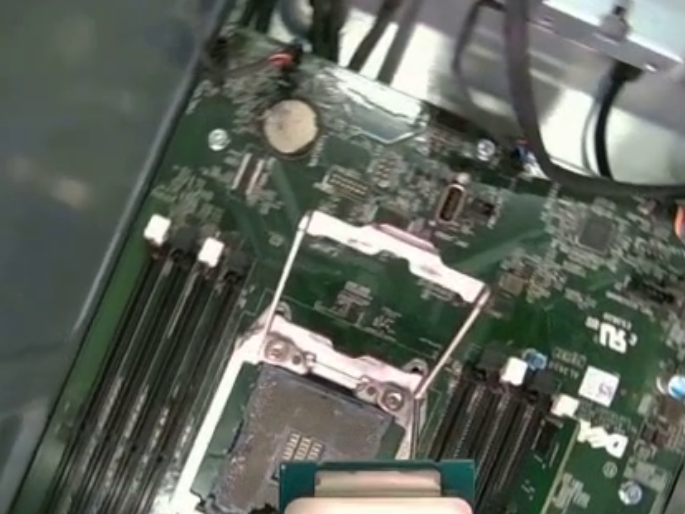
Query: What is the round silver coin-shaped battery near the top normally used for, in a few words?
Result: powering the clock and saved settings
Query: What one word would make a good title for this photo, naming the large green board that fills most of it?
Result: Motherboard
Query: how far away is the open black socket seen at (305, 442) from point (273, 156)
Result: 10.8 centimeters
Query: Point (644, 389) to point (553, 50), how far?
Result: 14.0 centimeters
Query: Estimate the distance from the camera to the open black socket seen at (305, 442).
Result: 24.1 centimeters
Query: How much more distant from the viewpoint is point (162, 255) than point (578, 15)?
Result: 6.8 centimeters
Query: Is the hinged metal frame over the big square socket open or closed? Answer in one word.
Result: open
